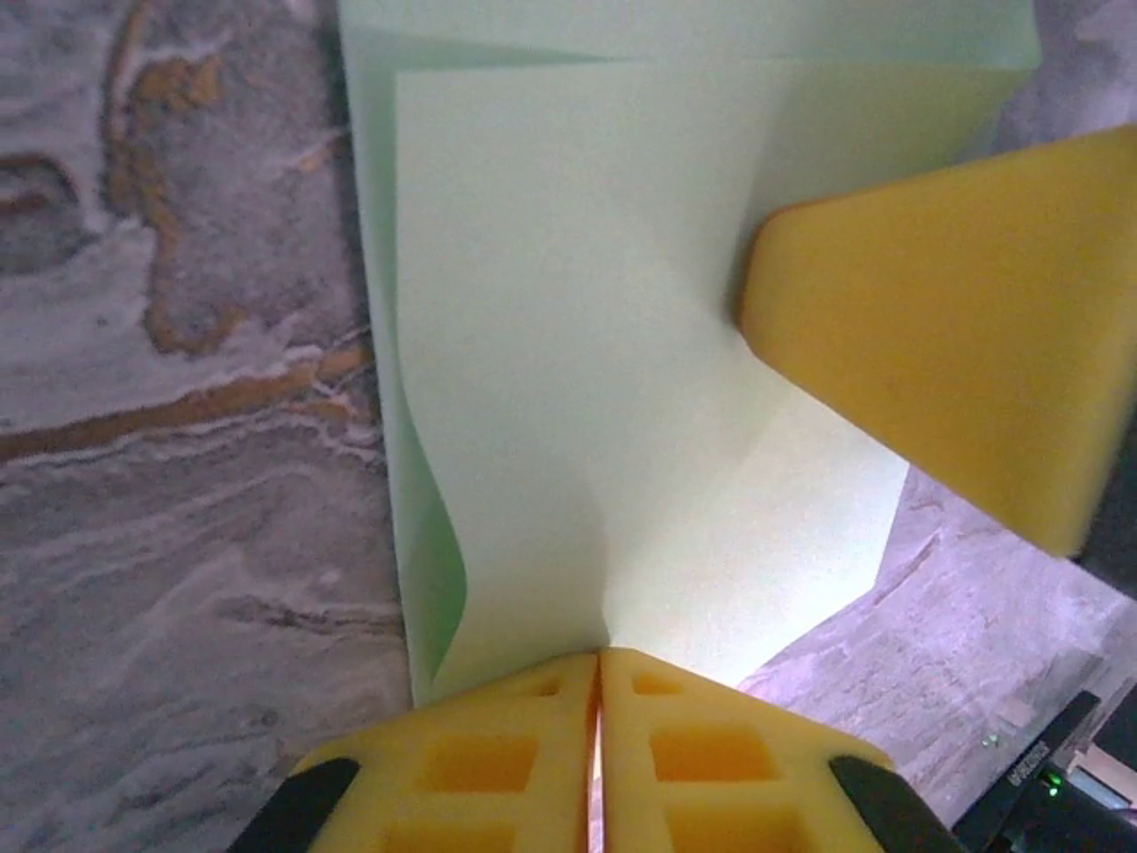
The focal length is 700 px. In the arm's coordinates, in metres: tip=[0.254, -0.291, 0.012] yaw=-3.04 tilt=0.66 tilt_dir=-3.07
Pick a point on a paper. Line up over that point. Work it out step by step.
Paper: at (693, 514)
Spot straight below the gripper: (586, 689)
Gap right in the image ≈ 0.018 m
Gap up in the image ≈ 0.021 m
Image right, in the arm's axes = (cos(yaw), sin(yaw)) = (cos(-3.04), sin(-3.04)) = (-0.995, -0.101)
Image up, in the arm's axes = (-sin(yaw), cos(yaw)) = (0.101, -0.995)
Move = gap right * image right + gap up * image up = 0.018 * (-0.995, -0.101) + 0.021 * (0.101, -0.995) = (-0.016, -0.023) m
Goal = tip + move = (0.254, -0.291) + (-0.016, -0.023) = (0.238, -0.314) m
Length of the move = sqrt((-0.016)^2 + (-0.023)^2) = 0.028 m
Lined up to begin with (within 0.02 m)? 0.028 >= 0.02, so no
